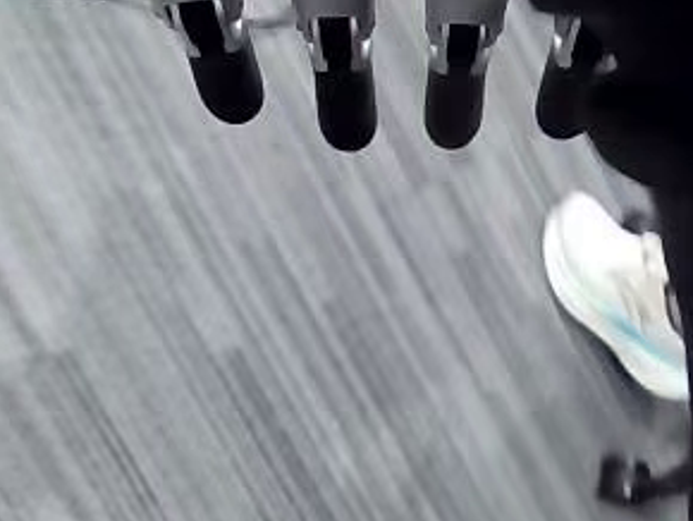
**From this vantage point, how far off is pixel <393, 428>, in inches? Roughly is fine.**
approx. 28 inches

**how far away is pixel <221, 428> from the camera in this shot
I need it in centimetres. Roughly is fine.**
approx. 63 centimetres

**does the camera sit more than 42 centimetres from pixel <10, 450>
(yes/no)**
yes

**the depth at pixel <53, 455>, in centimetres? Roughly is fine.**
approx. 57 centimetres

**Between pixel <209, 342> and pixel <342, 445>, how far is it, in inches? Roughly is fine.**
approx. 6 inches

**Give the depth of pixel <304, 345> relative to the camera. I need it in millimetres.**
approx. 677 millimetres

